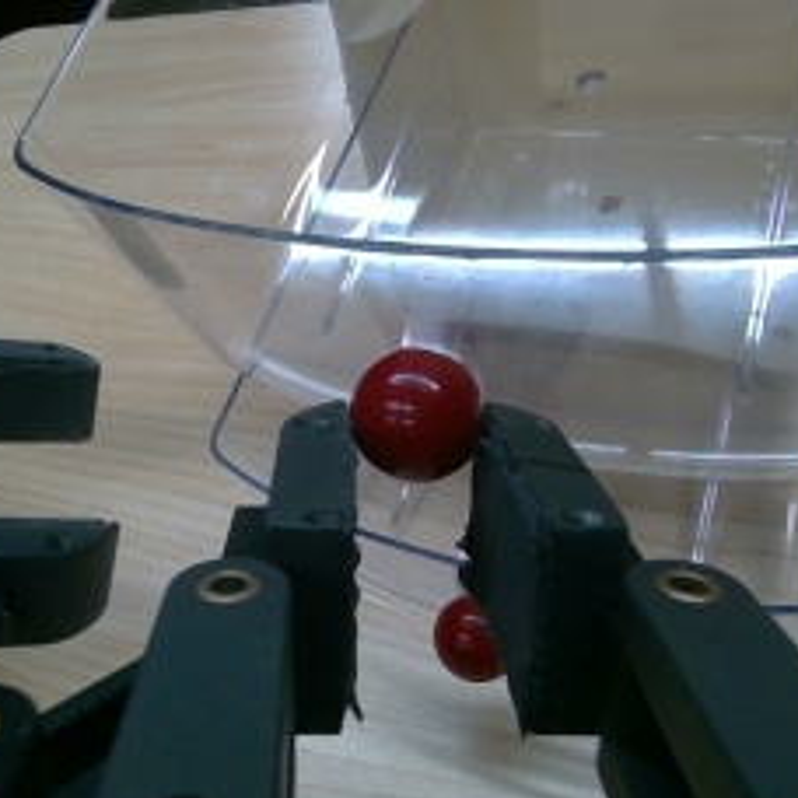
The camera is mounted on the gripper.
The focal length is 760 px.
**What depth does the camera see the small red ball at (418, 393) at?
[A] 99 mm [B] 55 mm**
A

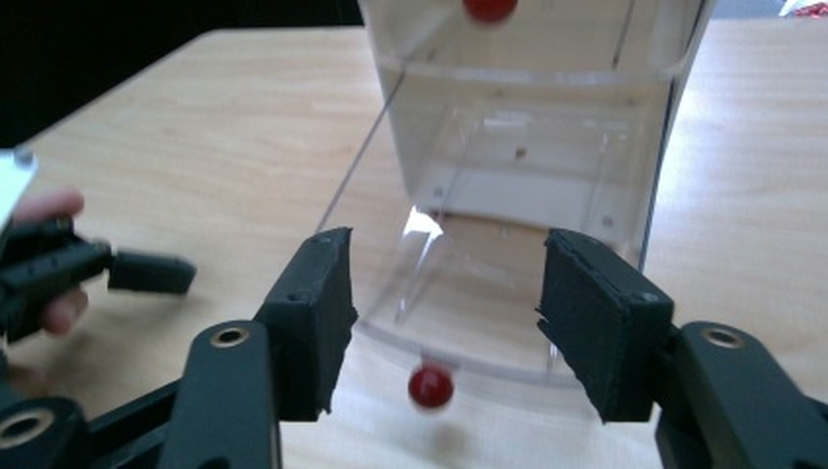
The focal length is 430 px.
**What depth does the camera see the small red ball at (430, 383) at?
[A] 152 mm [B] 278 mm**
A

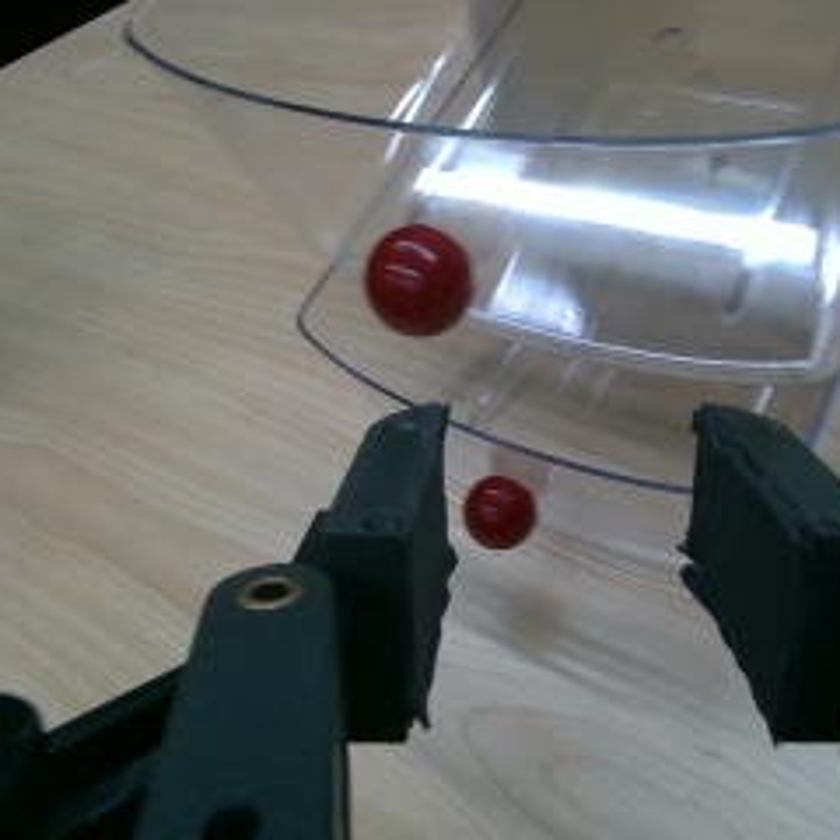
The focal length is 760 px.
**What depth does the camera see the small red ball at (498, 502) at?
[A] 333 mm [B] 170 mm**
B

